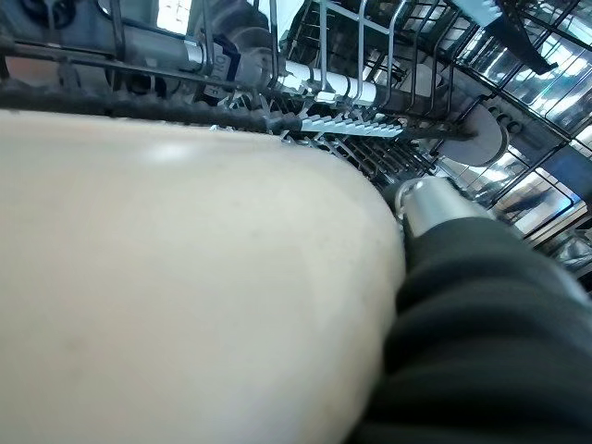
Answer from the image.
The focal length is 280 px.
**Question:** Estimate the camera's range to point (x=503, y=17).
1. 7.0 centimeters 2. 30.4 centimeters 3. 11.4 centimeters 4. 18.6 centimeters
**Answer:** 4

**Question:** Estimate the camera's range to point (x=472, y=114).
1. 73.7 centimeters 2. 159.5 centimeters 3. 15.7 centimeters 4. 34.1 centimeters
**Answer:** 4

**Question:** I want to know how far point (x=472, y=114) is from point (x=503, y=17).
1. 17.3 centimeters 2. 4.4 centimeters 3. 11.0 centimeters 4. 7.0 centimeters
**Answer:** 1

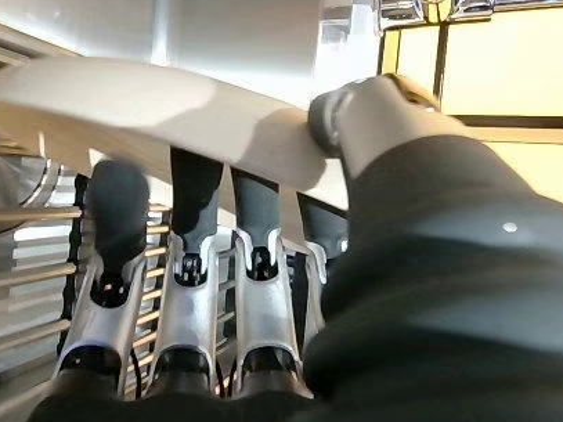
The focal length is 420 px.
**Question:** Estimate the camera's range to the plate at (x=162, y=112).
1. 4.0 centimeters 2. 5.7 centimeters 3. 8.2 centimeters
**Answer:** 3

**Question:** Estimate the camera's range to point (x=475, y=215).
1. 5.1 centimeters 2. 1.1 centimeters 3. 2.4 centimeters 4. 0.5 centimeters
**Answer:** 1

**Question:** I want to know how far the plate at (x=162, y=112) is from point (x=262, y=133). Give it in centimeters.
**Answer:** 2.1 centimeters

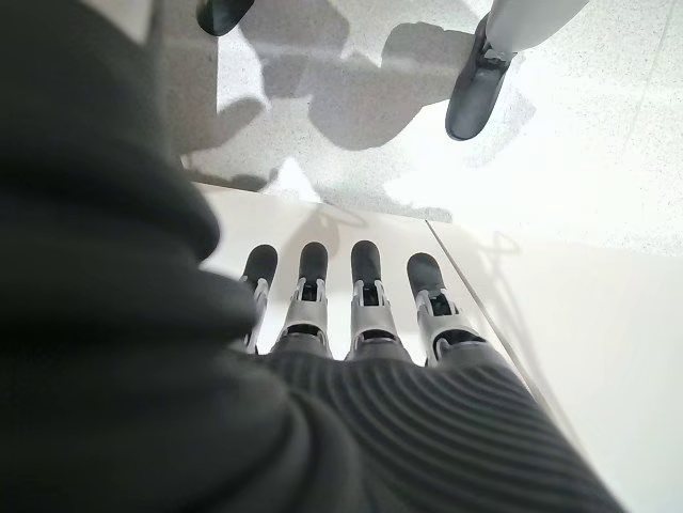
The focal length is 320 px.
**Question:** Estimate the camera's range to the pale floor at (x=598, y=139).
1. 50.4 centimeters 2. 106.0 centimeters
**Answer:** 1

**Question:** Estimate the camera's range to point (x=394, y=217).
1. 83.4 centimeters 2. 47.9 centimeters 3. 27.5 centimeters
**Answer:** 2

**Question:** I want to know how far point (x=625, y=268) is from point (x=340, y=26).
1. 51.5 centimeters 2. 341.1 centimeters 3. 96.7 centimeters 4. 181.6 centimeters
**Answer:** 1

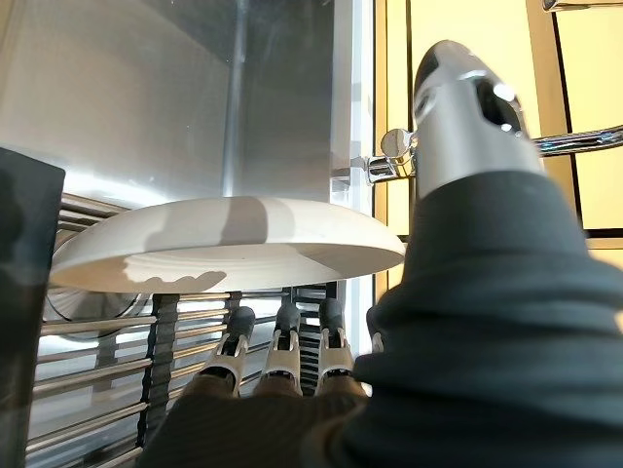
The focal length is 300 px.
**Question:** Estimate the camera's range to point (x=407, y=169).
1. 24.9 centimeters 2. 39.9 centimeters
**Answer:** 2

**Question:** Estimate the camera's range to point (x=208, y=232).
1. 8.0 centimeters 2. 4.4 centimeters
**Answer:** 1

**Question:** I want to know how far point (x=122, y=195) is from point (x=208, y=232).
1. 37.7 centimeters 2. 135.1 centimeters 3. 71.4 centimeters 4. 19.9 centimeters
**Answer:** 1

